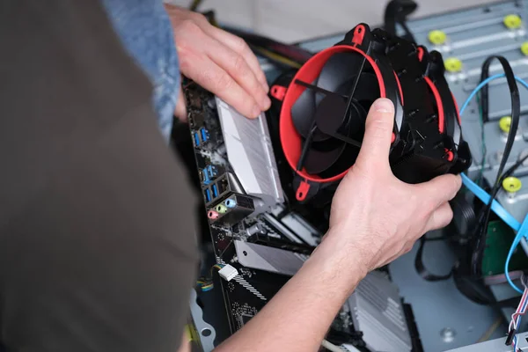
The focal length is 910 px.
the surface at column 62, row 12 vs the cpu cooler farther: cpu cooler
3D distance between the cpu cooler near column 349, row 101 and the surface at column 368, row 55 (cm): 3.9
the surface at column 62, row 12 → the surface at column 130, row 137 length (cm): 7.1
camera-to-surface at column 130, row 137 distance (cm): 45.7
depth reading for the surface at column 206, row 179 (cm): 72.3
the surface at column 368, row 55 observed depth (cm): 69.7
